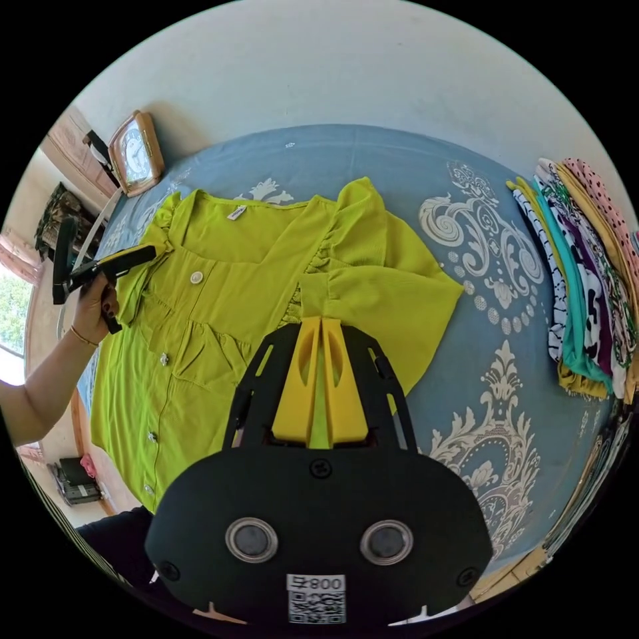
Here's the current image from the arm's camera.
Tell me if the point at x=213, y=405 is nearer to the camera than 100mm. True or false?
False.
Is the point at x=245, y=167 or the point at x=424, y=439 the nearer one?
point at x=424, y=439
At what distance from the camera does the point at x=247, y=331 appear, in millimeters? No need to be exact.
210
